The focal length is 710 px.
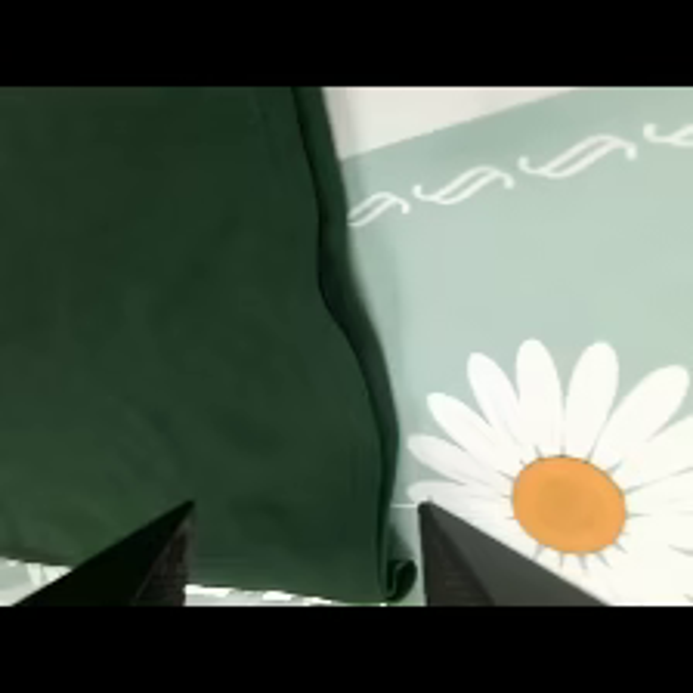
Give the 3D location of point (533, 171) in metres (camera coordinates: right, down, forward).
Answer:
(0.071, -0.066, 0.218)

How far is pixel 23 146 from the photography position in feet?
1.07

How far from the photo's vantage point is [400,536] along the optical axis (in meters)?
0.30

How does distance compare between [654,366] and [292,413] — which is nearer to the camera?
[654,366]

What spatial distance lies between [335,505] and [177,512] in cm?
13.0

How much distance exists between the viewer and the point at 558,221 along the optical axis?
0.718 ft

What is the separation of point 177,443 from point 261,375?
70 millimetres

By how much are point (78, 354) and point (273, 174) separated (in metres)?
0.15

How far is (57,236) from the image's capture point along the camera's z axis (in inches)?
13.26

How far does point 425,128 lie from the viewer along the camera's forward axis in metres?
0.23

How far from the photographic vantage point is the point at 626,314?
21.8 cm

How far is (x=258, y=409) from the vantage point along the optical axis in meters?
0.31

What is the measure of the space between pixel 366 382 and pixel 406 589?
0.10 m

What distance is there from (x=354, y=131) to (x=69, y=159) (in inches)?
5.54

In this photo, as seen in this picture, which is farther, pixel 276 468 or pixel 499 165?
pixel 276 468

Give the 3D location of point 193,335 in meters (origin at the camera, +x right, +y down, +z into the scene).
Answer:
(-0.048, -0.022, 0.316)

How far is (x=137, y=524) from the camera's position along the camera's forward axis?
38.7 centimetres

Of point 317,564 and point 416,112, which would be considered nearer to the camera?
point 416,112

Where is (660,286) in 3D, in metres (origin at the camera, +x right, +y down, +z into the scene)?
(0.106, -0.029, 0.211)

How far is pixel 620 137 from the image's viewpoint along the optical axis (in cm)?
20.3

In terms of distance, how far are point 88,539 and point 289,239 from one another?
23.8 cm
